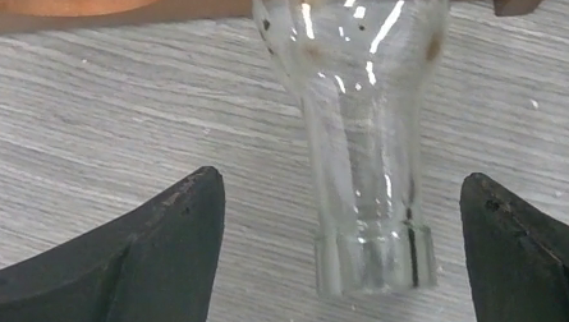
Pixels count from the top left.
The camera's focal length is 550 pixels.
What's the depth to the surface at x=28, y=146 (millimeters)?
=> Approx. 232 mm
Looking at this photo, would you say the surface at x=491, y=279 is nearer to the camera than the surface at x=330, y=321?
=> Yes
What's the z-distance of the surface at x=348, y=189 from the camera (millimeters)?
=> Approx. 138 mm
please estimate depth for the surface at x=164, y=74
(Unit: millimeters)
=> Approx. 226 mm
